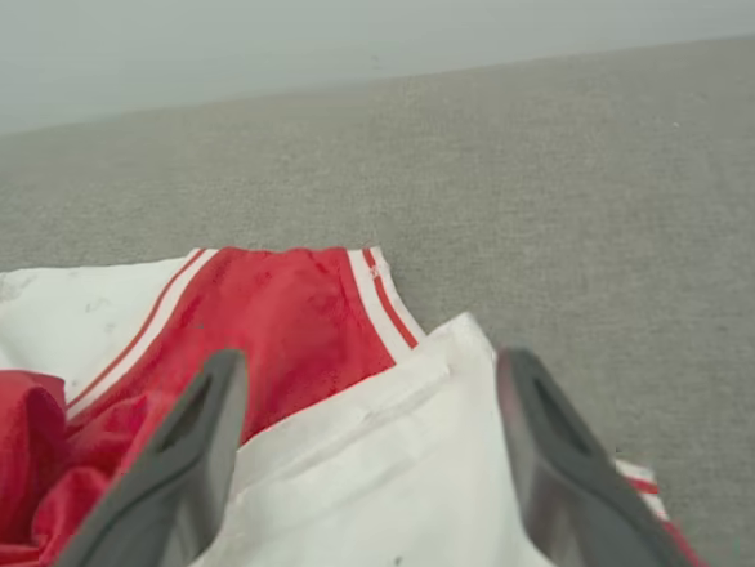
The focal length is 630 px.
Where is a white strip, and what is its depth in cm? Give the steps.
Location: (188, 276)
Edges: (90, 404), (212, 249)
Size in pixels = √((212 - 90)² + (404 - 249)²) = 197 px
Actual size ≈ 9.0 cm
Depth = focal length · actual size / size in pixels = 630 · 9.0 / 197 = 28.8 cm
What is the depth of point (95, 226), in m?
0.36
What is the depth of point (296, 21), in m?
0.58
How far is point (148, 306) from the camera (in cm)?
29.0
